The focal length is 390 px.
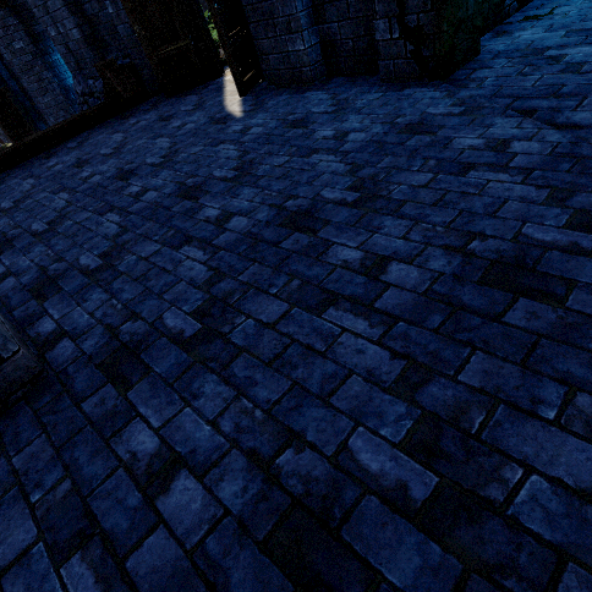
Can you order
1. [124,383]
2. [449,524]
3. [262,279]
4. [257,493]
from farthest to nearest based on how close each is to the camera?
[262,279] → [124,383] → [257,493] → [449,524]

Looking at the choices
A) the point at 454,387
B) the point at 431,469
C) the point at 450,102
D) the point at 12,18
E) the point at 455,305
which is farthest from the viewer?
the point at 12,18

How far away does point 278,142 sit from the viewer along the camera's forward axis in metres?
4.22

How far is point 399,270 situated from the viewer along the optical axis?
7.01 feet

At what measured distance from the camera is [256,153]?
4163mm

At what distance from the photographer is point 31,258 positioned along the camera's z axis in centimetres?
376

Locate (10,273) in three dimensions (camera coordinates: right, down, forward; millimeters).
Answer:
(-2551, -186, 3639)

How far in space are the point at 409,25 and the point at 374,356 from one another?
3.90 m

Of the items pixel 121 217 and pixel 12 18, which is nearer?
pixel 121 217

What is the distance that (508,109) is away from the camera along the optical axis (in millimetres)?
3263

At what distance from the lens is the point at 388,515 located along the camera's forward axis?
4.02 ft

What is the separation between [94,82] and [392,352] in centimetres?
1116

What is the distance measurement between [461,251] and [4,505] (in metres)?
2.51

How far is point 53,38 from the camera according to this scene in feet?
33.9

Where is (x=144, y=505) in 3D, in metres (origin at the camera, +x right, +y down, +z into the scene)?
(-0.60, 0.83, 1.51)

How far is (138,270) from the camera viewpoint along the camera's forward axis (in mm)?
2987

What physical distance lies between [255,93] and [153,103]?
2706mm

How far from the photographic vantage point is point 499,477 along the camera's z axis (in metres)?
1.21

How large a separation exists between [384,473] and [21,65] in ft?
57.1

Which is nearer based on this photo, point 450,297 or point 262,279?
point 450,297

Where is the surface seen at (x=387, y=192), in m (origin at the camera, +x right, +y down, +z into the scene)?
(0.65, -0.72, 2.81)

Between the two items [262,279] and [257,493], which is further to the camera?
[262,279]

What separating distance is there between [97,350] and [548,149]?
10.4 feet
